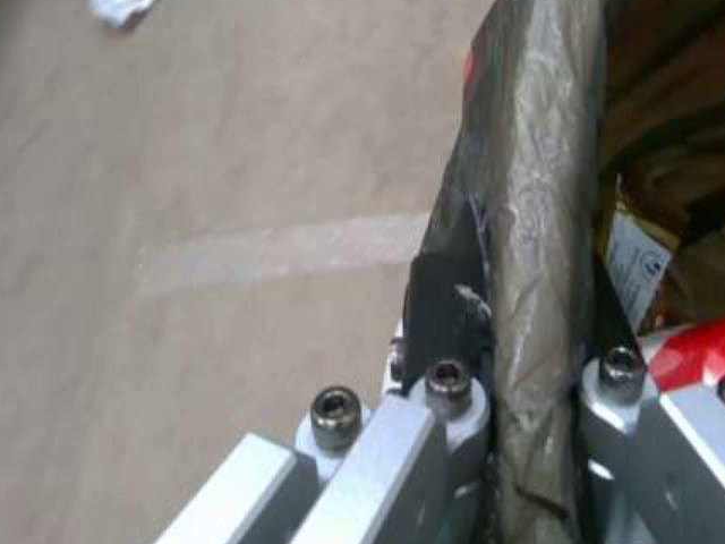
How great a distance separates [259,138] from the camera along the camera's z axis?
0.64 metres

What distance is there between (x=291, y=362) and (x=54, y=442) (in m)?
0.23

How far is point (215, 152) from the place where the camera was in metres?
0.65

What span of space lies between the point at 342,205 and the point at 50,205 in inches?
13.37

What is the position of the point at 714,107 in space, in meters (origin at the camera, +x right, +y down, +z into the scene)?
(0.145, -0.051, 0.211)

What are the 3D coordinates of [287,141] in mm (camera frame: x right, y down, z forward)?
(-83, -111, 634)

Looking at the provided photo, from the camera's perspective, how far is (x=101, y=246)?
0.63 metres

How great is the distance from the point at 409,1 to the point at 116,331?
1.466ft

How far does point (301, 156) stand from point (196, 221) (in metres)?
0.12

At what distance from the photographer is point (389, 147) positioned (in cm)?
60.3

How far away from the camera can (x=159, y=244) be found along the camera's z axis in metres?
0.61

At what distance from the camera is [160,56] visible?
29.04 inches

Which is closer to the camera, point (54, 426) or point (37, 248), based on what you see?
point (54, 426)

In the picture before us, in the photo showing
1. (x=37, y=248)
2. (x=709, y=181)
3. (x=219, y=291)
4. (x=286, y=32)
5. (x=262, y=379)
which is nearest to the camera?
(x=709, y=181)

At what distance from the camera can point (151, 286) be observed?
595 millimetres

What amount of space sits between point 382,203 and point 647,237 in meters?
0.34

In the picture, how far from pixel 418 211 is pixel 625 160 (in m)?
0.32

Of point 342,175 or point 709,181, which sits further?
point 342,175

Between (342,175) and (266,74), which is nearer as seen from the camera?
(342,175)

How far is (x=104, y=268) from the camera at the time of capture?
2.014ft

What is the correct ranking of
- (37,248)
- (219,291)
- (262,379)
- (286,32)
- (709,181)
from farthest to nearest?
(286,32) → (37,248) → (219,291) → (262,379) → (709,181)

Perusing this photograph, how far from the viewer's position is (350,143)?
616 millimetres

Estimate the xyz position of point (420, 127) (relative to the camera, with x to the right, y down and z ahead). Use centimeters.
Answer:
(6.6, -12.0, 60.7)
